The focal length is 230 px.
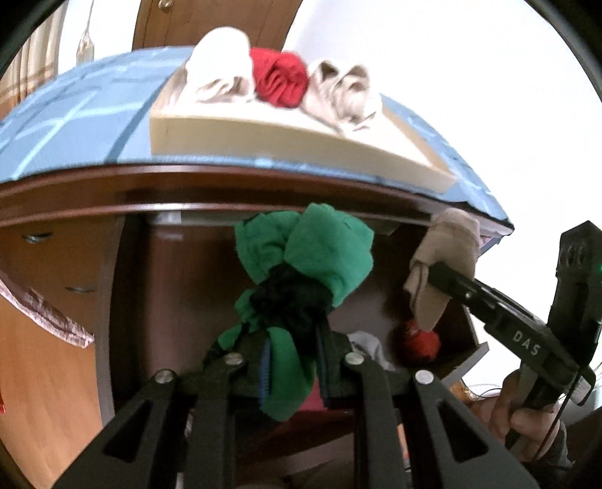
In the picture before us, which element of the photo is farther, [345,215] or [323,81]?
[323,81]

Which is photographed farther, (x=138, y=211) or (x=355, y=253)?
(x=138, y=211)

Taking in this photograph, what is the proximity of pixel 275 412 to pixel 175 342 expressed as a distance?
0.160 m

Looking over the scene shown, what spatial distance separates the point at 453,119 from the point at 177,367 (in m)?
0.975

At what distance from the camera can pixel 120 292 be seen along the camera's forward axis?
0.485ft

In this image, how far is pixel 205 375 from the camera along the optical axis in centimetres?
6.5

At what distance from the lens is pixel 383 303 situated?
311 mm

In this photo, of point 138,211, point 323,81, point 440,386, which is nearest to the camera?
point 440,386

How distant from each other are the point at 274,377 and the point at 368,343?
19.9cm

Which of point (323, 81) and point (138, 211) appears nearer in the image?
point (138, 211)

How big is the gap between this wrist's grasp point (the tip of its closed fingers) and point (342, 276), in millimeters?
42

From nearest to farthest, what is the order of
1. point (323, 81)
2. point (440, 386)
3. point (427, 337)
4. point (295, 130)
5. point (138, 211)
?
point (440, 386) < point (295, 130) < point (138, 211) < point (323, 81) < point (427, 337)

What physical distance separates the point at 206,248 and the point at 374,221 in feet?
0.843

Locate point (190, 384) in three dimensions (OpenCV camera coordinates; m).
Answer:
(-0.037, 0.045, 0.066)

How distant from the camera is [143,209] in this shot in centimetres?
15.4

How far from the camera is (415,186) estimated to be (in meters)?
0.212

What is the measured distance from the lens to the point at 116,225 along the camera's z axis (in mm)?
157

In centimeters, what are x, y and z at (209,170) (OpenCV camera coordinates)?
(-5.5, -5.6, 13.3)

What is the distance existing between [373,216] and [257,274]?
16.7 centimetres

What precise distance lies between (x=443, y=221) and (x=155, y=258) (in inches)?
11.42

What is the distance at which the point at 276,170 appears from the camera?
0.151m

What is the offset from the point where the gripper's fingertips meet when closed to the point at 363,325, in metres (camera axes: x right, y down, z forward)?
(0.090, 0.054, 0.151)

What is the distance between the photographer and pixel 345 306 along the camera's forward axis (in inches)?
11.33

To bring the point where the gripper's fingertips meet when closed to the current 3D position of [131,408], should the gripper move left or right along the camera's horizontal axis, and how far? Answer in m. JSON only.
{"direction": "left", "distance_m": 0.050}

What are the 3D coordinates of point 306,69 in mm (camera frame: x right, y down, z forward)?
(12, -188, 174)

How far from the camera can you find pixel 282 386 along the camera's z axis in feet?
0.282

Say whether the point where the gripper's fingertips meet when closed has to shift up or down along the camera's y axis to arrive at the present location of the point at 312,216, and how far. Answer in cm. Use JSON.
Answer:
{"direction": "up", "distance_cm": 5.4}
